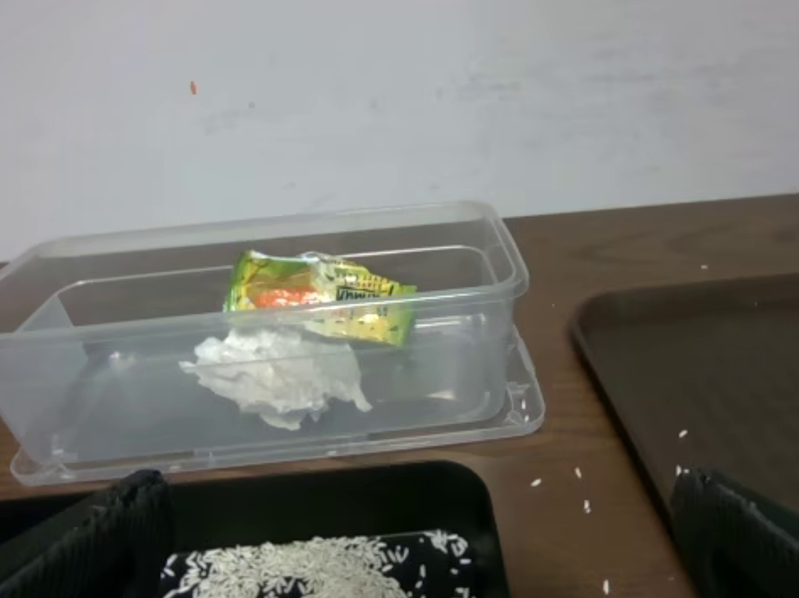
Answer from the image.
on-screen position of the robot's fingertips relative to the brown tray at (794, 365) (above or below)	below
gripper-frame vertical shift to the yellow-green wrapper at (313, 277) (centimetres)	down by 5.5
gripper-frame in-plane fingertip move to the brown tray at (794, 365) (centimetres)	right by 24.9, then down by 12.4
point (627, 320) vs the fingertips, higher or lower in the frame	higher
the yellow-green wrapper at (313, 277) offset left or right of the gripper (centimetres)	left by 6.3
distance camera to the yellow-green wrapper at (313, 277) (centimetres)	32.2
